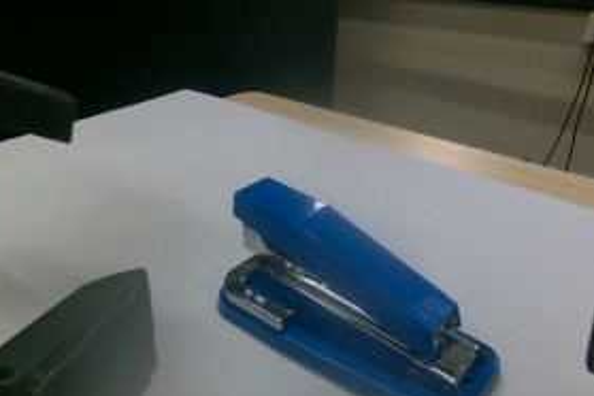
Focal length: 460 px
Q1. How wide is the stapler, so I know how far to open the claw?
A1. About 2.3 inches.

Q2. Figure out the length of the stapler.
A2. 5.1 inches.

